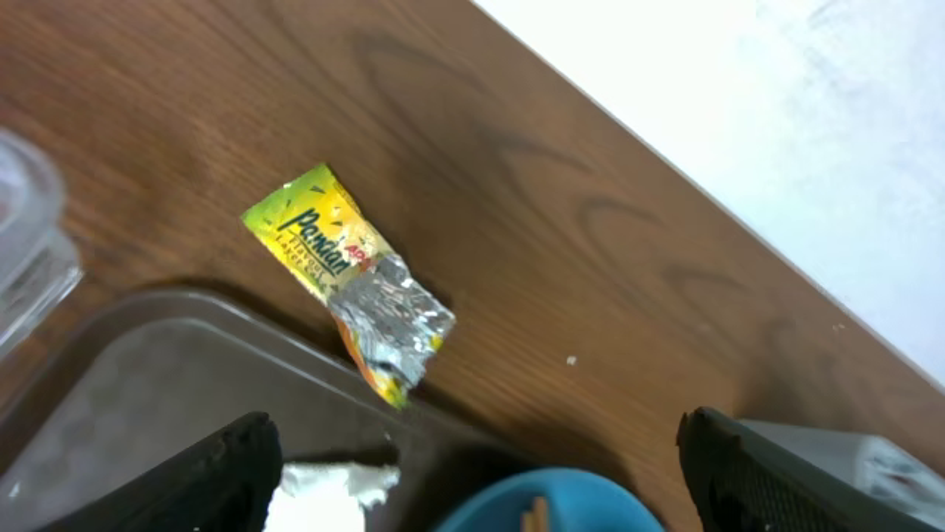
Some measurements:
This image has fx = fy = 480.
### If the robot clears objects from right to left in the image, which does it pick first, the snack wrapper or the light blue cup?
the light blue cup

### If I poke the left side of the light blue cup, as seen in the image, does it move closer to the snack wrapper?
no

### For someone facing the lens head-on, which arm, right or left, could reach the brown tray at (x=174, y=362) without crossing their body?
right

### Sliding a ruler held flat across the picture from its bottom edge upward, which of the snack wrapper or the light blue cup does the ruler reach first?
the light blue cup

